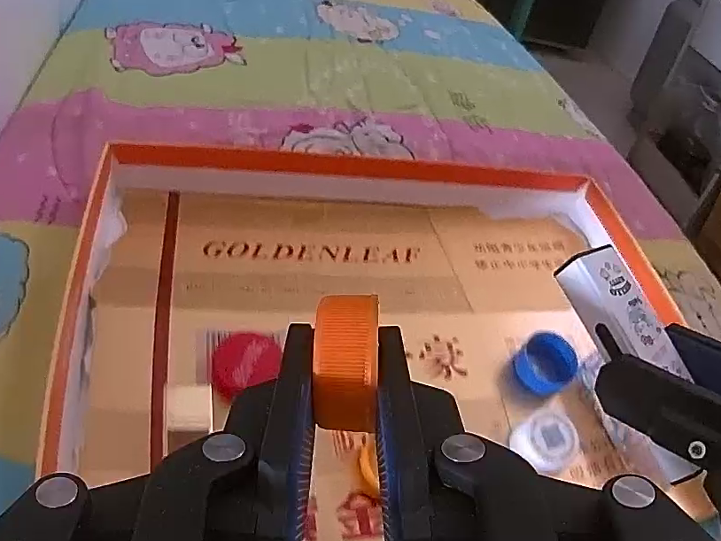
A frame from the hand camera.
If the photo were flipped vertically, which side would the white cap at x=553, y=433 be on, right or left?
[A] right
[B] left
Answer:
A
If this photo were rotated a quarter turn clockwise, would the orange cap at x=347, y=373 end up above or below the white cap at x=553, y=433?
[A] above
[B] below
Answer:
A
